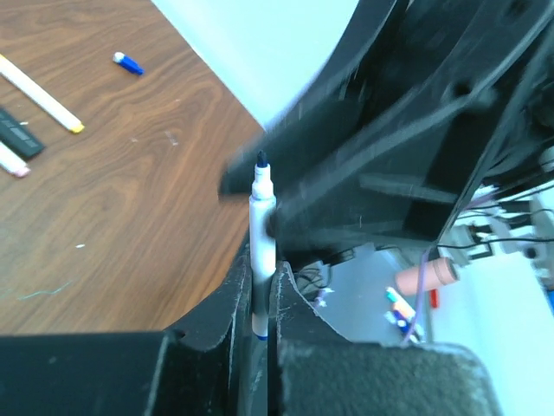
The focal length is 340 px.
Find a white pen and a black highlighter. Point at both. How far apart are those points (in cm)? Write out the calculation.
White pen: at (262, 198), depth ≈ 11.0 cm
Black highlighter: at (16, 136), depth ≈ 31.9 cm
Offset across the image ≈ 25.8 cm
Depth offset = 31.9 - 11.0 = 20.9 cm
Distance = sqrt(offset across the image^2 + depth offset^2) = sqrt(25.8^2 + 20.9^2) = 33.2 cm
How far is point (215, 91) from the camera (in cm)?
62.7
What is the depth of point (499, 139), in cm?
13.6
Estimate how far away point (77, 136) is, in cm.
38.1
